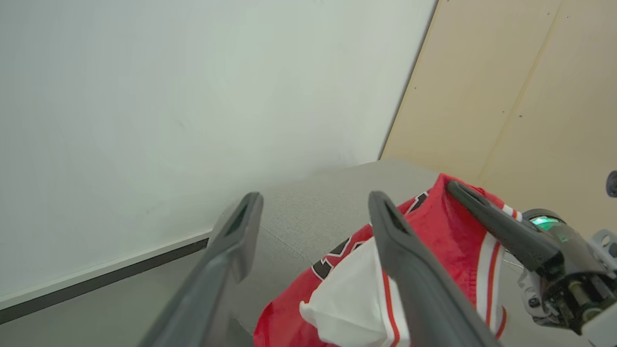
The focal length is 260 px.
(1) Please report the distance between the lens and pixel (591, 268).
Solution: roughly 163 mm
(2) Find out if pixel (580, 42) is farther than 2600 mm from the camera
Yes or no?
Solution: no
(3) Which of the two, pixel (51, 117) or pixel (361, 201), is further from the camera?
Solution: pixel (361, 201)
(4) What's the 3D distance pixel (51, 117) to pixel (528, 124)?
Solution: roughly 1710 mm
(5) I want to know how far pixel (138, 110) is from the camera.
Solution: roughly 576 mm
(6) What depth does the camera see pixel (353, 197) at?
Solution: roughly 691 mm
